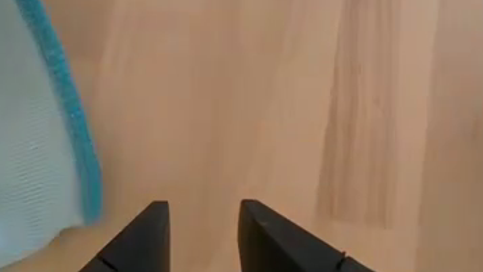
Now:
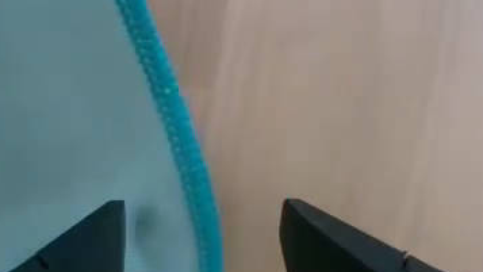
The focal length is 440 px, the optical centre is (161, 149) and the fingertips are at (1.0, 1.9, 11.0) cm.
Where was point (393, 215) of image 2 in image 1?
[243, 174]
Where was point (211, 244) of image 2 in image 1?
[95, 190]
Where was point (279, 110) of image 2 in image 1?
[155, 85]
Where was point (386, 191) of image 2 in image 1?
[238, 155]
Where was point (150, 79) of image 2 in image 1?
[46, 61]
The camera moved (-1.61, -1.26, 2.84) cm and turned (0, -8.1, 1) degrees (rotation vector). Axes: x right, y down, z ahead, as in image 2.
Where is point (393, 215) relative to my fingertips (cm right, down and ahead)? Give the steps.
Match in image 1: (243, 174)
Lens distortion: small
Corrected for the turn = (243, 174) rotated by (0, 8.1, -1) degrees = (310, 173)
Shift in x = 310 - 393 = -83 px
Pixels from centre = 310 - 161 = 149 px
Depth = (focal length × move right - pixels from centre × move ahead) / shift = (440 × (-1.61) - 149 × 2.84) / (-83) = (-708.4 - 423.16) / (-83) = -1131.56 / (-83) = 13.6 cm
Right of the camera = (x - centre x) × depth / focal length = (393 - 161) × 13.6 / 440 = 7.2 cm
Down from the camera = (y - centre y) × depth / focal length = (215 - 149) × 13.6 / 440 = 2.0 cm
Offset = (right, down, depth) - fingertips = (7.2, 2.0, 13.6) - (1.0, 1.9, 11.0) = (6.2, 0.1, 2.6) cm
Is that point where the fingertips would close? no
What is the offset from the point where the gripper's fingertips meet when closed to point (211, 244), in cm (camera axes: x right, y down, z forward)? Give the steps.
Match in image 1: (95, 190)
Lens distortion: small
Corrected for the turn = (95, 190) rotated by (0, 8.1, -1) degrees = (158, 190)
Shift in y = 190 - 244 = -54 px
Pixels from centre = 190 - 149 = 41 px
Depth = (focal length × move down - pixels from centre × move ahead) / shift = (440 × (-1.26) - 41 × 2.84) / (-54) = (-554.4 - 116.44) / (-54) = -670.84 / (-54) = 12.4 cm
Right of the camera = (x - centre x) × depth / focal length = (211 - 161) × 12.4 / 440 = 1.4 cm
Down from the camera = (y - centre y) × depth / focal length = (244 - 149) × 12.4 / 440 = 2.7 cm
Offset = (right, down, depth) - fingertips = (1.4, 2.7, 12.4) - (1.0, 1.9, 11.0) = (0.4, 0.8, 1.4) cm
Is that point where the fingertips would close? maybe
